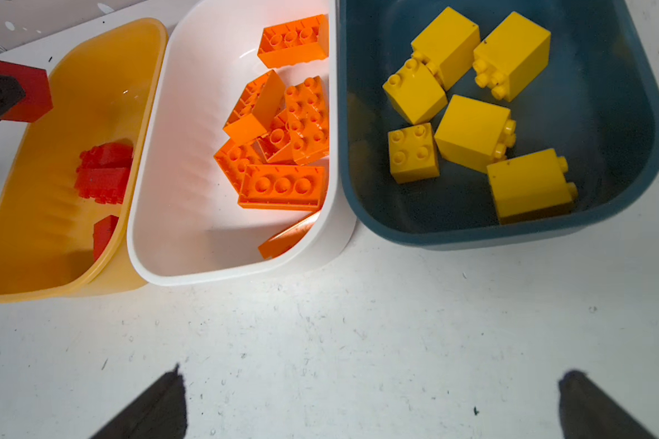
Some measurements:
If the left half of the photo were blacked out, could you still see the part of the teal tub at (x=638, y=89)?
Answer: yes
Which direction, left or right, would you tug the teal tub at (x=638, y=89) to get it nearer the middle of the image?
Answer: left
